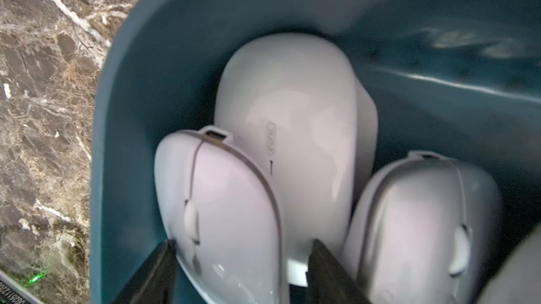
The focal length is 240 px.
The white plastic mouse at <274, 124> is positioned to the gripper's right.
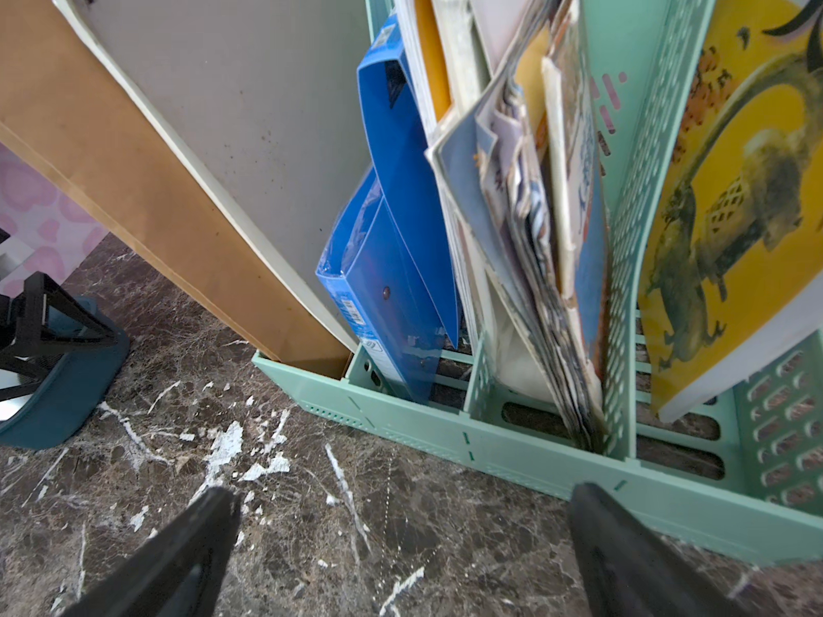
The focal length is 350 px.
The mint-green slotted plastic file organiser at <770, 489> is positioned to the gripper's right.
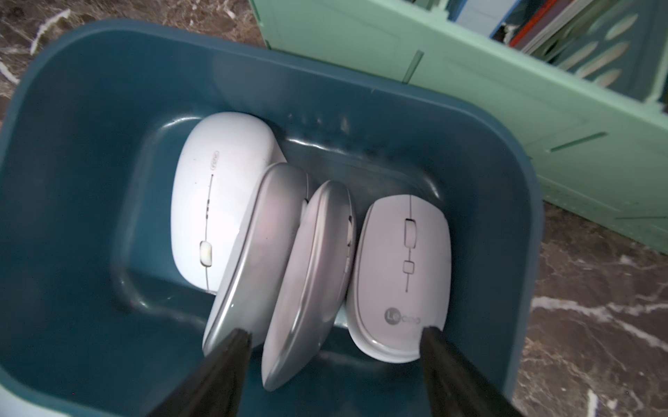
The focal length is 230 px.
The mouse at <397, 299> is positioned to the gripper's right.
